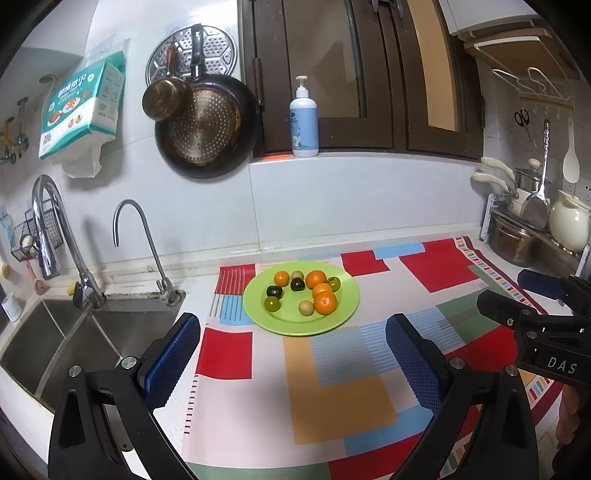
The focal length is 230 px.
What distance is the spot at pixel x=323, y=294 from the camera at in meters? A rough figure will do. Number only.
0.38
Can you estimate how far the spot at pixel x=178, y=254 is from the spot at pixel x=251, y=111 in meters? A rough figure will do. Number only.
0.38
Which is further off, the spot at pixel x=178, y=254 or the spot at pixel x=444, y=316?
spot at pixel x=178, y=254
how far away is the spot at pixel x=268, y=133 from the camera in this shot
Report lengths in meters. A rough figure will do. Number only.
0.47
Estimate the camera's range to the spot at pixel x=210, y=193. Report lengths in meters. A rough figure will do. Number only.
0.46
Is the spot at pixel x=433, y=279 nearer to the point the photo was taken from than the spot at pixel x=251, y=111? Reply YES or NO.
NO
How far is the spot at pixel x=433, y=279 from the spot at pixel x=323, y=294 in meters? A rough figure will do. Number only.
0.27
